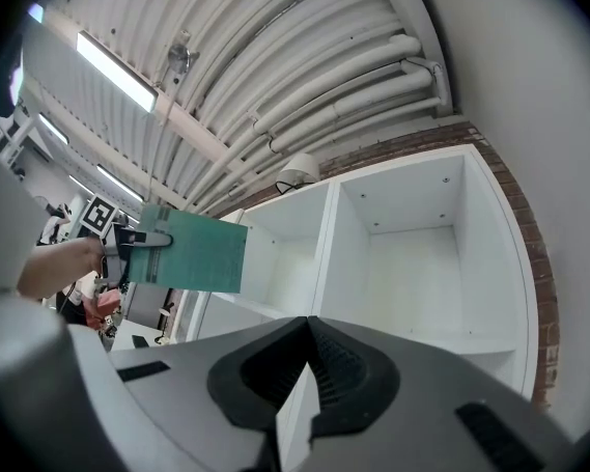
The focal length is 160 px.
(1) Is pixel (359, 275) more distant from the camera than 80 cm? True or false?
Solution: False
(2) Guess how far pixel (237, 136) is from the lens.
Solution: About 142.1 cm
(3) Of pixel (205, 320) and pixel (285, 266), which has the smaller depth?
Solution: Pixel (205, 320)
(4) quick check: pixel (256, 195) or pixel (202, 175) closer to cam?
Solution: Pixel (256, 195)
(5) Let me check the distance from pixel (359, 275) to pixel (237, 136).
Solution: About 170.9 cm
